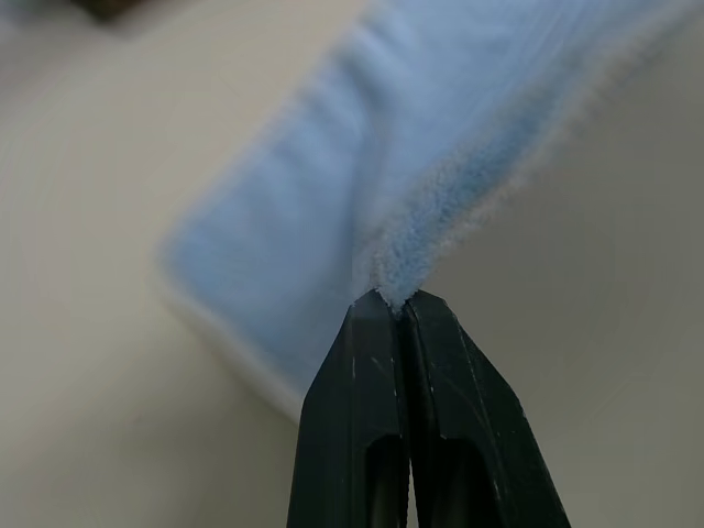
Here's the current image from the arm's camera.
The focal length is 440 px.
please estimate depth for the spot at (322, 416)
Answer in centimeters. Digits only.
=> 6.1
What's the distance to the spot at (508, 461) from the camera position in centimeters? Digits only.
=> 5.7
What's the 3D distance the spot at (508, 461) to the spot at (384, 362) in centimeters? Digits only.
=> 2.2
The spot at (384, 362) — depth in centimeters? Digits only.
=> 6.7
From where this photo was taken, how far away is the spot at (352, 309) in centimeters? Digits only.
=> 8.0
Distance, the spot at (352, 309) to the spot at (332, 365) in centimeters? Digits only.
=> 1.4
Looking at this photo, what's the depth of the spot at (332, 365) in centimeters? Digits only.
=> 6.9
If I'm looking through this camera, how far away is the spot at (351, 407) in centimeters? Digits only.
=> 6.1
